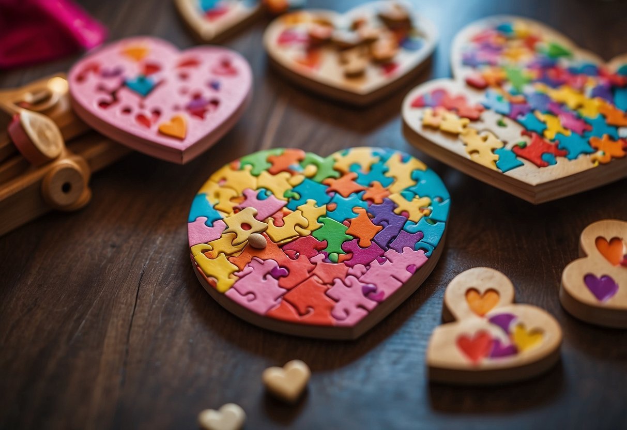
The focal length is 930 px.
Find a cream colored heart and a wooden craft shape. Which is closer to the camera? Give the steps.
Cream colored heart: pixel (287, 380), depth ≈ 49.5 cm
Wooden craft shape: pixel (318, 237), depth ≈ 55.7 cm
Compare the depths: 49.5 < 55.7
Closer: cream colored heart
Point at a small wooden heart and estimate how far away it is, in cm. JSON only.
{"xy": [489, 333], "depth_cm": 49.8}
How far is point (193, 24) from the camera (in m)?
0.76
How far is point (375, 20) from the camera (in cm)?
74.2
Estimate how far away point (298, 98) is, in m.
0.71
